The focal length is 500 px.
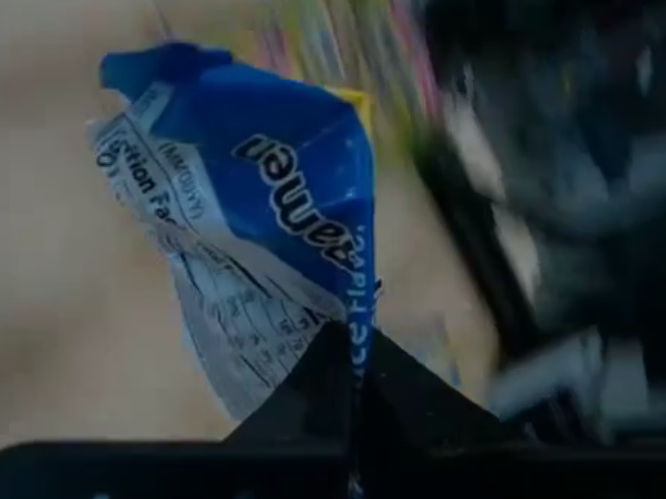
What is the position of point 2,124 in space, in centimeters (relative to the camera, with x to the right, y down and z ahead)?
(-18.2, -6.9, 26.2)

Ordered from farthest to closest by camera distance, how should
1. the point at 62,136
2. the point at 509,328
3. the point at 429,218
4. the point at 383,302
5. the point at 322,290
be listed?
the point at 509,328, the point at 429,218, the point at 383,302, the point at 62,136, the point at 322,290

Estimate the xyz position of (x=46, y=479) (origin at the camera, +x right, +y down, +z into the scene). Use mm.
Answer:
(-20, 16, 33)

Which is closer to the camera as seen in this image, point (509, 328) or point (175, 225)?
point (175, 225)

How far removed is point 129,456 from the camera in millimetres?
34

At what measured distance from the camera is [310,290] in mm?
106

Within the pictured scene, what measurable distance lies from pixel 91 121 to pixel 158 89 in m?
0.216

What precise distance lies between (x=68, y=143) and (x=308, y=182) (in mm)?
244

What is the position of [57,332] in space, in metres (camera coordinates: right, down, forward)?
(-0.151, 0.046, 0.262)

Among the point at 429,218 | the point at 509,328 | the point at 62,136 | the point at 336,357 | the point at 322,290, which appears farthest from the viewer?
the point at 509,328

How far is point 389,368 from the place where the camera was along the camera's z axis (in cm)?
8.1

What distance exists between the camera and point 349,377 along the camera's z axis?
0.258ft

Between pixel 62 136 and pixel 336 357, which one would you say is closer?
pixel 336 357

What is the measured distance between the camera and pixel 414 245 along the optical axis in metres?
0.505

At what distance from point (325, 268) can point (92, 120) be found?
26.0cm

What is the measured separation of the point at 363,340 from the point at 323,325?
1.8 cm

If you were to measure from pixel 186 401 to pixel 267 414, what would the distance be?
0.268m

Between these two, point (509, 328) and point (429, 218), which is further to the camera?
point (509, 328)

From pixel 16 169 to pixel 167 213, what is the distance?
20.2cm

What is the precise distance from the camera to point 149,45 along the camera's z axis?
339 millimetres

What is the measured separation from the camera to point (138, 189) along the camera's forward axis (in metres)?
0.121

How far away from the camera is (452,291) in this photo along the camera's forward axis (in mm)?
546

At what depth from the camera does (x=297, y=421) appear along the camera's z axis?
63 mm
